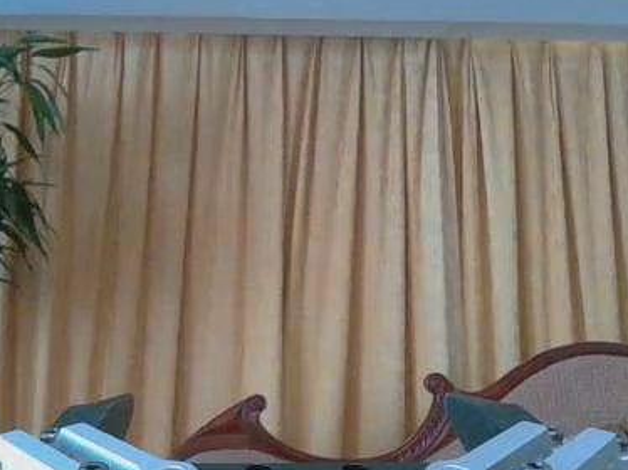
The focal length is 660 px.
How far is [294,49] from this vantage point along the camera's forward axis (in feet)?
9.193

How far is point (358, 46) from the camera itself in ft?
9.282

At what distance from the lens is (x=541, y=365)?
2.089 meters

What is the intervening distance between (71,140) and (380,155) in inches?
49.77

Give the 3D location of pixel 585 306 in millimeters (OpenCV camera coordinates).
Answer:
(1072, 286, 2711)

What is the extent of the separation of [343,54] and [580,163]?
1077 mm

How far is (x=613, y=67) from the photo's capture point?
114.96 inches

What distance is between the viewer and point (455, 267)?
2.678 metres

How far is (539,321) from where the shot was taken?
269.5cm

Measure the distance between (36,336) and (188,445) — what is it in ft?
2.946

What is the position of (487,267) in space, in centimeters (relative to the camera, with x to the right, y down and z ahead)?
(68.9, 13.3, 270.6)

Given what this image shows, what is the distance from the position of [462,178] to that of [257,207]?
84.8cm

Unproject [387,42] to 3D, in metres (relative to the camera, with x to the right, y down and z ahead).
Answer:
(0.303, -0.810, 2.845)

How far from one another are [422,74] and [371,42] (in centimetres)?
25.4

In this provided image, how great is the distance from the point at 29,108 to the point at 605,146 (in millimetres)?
2384

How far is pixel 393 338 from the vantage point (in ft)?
8.457

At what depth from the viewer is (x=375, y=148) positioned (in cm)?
274.9

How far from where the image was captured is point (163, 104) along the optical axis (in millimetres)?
2708
